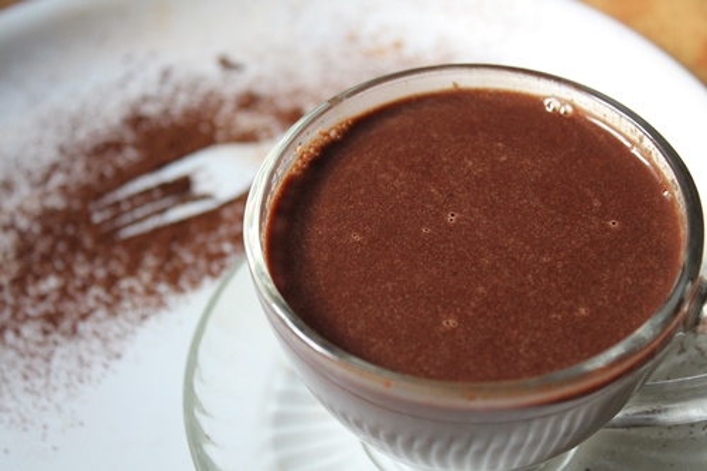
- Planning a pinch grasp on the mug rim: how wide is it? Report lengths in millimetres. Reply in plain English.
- I'd put it at 79 mm.
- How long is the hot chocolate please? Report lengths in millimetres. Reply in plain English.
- close to 81 mm
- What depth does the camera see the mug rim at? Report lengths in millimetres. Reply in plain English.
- It's roughly 214 mm from the lens.
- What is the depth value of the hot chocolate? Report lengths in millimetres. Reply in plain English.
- I'd estimate 245 mm.
